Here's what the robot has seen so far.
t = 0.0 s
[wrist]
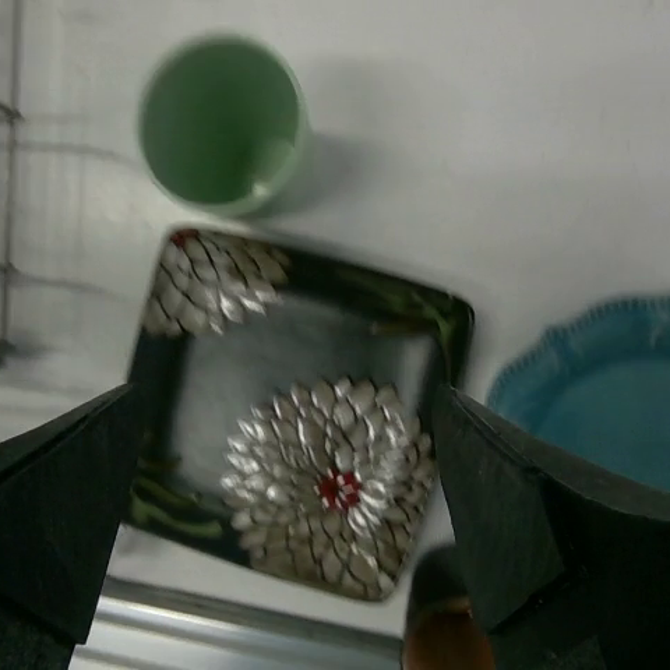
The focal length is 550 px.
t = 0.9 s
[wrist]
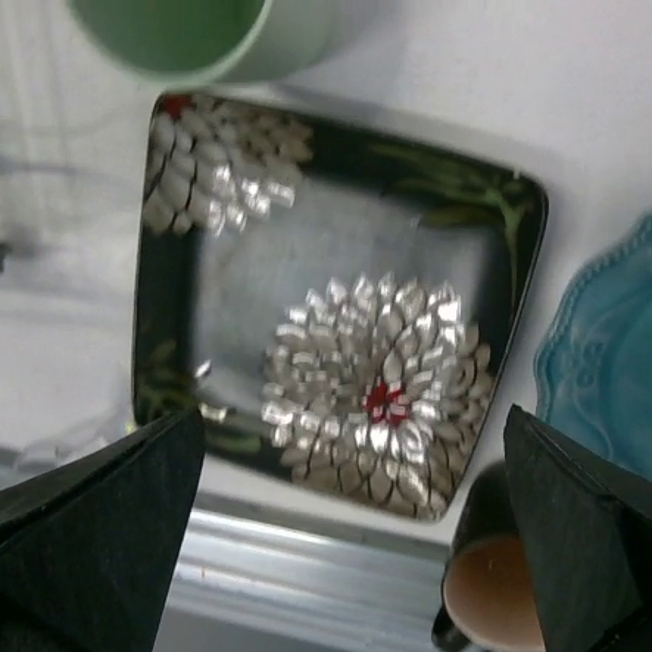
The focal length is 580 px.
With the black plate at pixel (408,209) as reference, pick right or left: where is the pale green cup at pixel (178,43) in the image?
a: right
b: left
b: left
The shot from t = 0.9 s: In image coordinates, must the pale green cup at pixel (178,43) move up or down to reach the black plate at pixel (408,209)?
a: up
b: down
b: down
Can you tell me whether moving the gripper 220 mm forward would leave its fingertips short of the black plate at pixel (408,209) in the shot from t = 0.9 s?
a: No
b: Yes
a: No
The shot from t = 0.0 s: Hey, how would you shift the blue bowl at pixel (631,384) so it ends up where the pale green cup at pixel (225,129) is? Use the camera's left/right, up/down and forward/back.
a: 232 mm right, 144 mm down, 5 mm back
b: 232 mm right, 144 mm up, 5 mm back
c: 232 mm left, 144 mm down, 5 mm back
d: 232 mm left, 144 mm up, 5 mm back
d: 232 mm left, 144 mm up, 5 mm back
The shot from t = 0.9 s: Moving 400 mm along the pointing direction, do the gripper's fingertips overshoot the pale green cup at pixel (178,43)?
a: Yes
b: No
a: Yes
